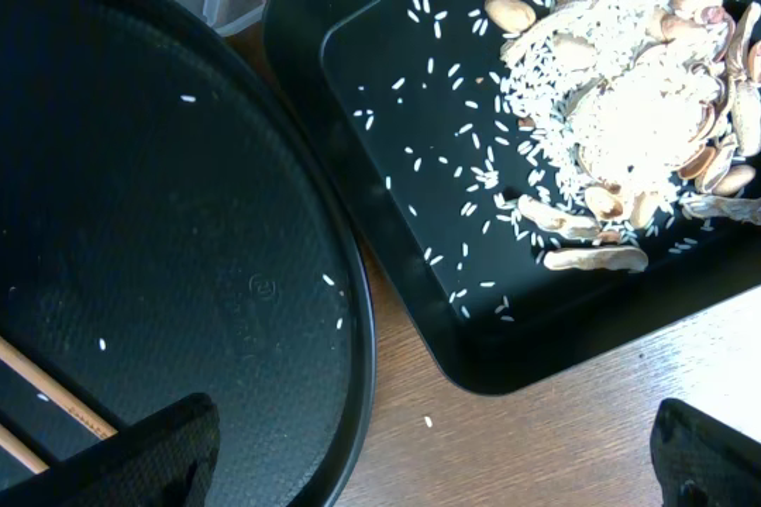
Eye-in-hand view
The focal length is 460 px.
Estimate the sideways and vertical offset of the black rectangular tray at column 344, row 47 from the gripper's line of sight. [millimeters] Tell me briefly.
Answer:
Translate 41 millimeters left and 70 millimeters up.
How far forward, along the gripper's axis, is the black rectangular tray at column 344, row 47 from the tips of the jaws? [millimeters] Tell me briefly.
Answer:
154 millimeters in the pointing direction.
